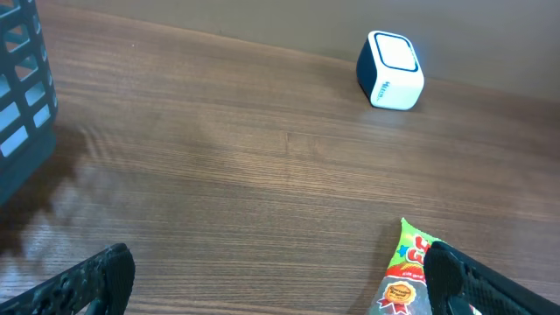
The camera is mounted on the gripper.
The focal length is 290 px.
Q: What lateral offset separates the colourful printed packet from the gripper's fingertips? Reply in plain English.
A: 96 millimeters right, approximately.
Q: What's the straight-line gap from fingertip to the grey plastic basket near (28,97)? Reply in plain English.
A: 242 millimeters in a straight line.
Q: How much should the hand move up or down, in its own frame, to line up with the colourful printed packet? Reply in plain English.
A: Approximately 124 millimeters down.
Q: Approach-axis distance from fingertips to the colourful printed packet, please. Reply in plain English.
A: 82 millimeters from the fingertips.
